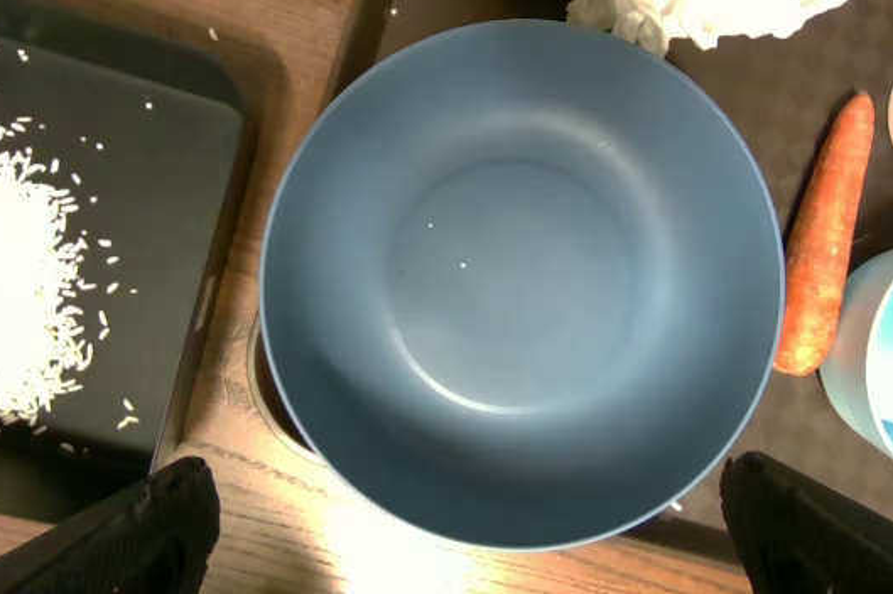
Query: How much should the claw move across and up or down to aim at the white tissue, in mm?
Result: 81 to the right, then 76 up
Query: Must the jaws be moved left so they line up with the small orange carrot? (yes/no)
Result: No
Query: How far ahead of the fingertips, along the gripper's axis, is the white tissue, in mm?
Result: 193
Query: Along the line the hand is pointing, how far ahead of the fingertips does the small orange carrot lie, in mm?
Result: 158
